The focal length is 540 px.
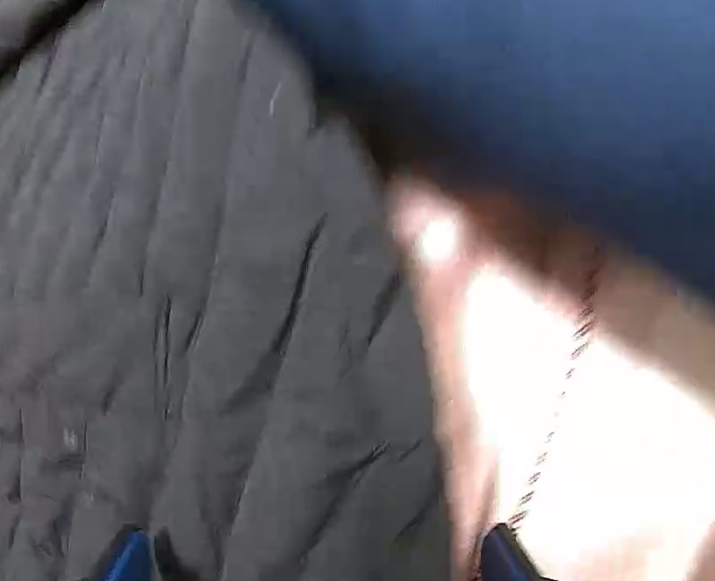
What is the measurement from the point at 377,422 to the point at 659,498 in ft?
0.225

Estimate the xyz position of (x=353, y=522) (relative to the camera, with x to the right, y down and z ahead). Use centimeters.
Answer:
(0.0, 4.5, 9.8)

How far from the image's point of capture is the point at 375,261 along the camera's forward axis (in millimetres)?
109

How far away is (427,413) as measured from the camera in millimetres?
103

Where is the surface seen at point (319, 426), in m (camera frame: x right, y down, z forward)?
(-0.007, 0.026, 0.103)

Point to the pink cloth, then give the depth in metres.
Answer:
[620,487], 0.105 metres

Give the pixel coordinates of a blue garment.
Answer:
(664, 83)

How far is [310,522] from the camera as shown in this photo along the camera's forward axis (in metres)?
0.099

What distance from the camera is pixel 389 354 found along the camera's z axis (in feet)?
0.348

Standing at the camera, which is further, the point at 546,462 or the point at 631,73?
the point at 546,462

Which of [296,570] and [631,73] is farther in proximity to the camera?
[296,570]

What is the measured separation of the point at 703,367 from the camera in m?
0.105

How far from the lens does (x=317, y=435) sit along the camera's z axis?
10.2 centimetres

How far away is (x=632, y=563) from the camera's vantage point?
10.1 cm

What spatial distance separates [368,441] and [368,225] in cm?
4.3

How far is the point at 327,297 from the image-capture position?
10.9cm

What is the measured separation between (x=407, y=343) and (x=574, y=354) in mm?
40
